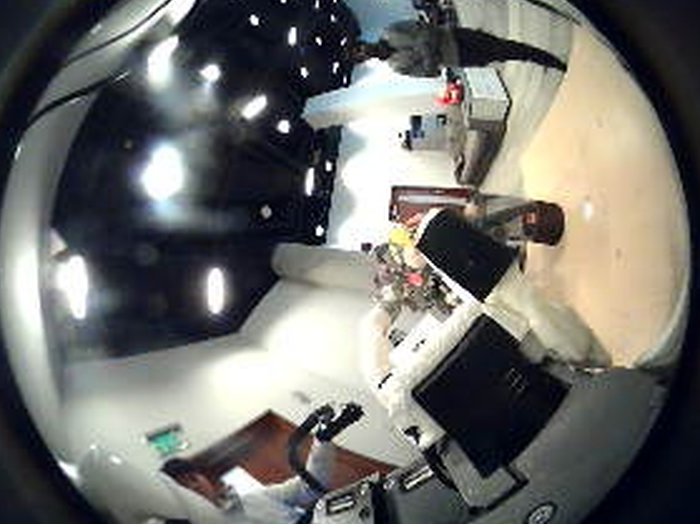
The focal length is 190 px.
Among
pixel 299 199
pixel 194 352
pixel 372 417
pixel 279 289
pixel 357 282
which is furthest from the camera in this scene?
pixel 299 199

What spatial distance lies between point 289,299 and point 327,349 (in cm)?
132.2

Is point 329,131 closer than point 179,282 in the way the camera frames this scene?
No

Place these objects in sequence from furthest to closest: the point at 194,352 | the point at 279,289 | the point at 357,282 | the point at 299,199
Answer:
the point at 299,199 → the point at 279,289 → the point at 357,282 → the point at 194,352

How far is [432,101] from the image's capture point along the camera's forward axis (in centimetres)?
258.0

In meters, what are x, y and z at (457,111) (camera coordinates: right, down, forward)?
(1.779, -2.452, 2.303)

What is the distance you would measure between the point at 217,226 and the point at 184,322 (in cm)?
154.9

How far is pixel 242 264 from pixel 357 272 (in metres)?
2.096

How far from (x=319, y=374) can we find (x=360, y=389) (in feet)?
1.671

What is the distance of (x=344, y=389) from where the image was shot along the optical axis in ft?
5.906

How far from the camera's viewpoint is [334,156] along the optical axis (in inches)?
194.50

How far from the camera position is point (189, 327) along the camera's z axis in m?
2.211

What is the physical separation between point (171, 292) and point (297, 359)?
2.001 meters

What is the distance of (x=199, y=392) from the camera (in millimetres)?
1267

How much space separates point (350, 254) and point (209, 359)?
2.570 meters

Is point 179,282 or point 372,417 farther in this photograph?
point 179,282

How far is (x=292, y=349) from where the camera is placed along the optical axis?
2.347 meters

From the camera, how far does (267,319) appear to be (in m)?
2.890

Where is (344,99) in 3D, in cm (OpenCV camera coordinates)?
(-7.6, -340.9, 318.5)

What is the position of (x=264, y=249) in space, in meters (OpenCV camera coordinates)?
(-1.743, -0.260, 3.663)

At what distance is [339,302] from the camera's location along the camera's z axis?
307.0cm

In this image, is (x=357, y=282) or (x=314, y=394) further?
(x=357, y=282)

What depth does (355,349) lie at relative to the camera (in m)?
2.259
